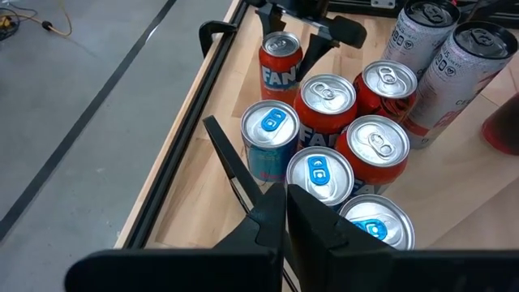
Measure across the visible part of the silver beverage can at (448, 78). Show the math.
Real size ≈ 5.5 cm
Edge pixels: (433, 63), (471, 100)
Size in the image = √((471 - 433)² + (100 - 63)²) = 53 px
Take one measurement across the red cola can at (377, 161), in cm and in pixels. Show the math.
Real size ≈ 6.7 cm
Edge pixels: (363, 117), (386, 187)
Size in the image = √((386 - 363)² + (187 - 117)²) = 74 px
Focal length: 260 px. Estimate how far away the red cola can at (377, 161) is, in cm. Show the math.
Depth = focal length × real size / size in the image = 260 × 6.7 / 74 = 23.5 cm
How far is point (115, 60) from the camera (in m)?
1.788
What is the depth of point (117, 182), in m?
1.318
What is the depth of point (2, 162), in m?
1.418
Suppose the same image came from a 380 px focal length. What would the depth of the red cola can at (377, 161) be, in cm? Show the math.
Depth = focal length × real size / size in the image = 380 × 6.7 / 74 = 34.4 cm
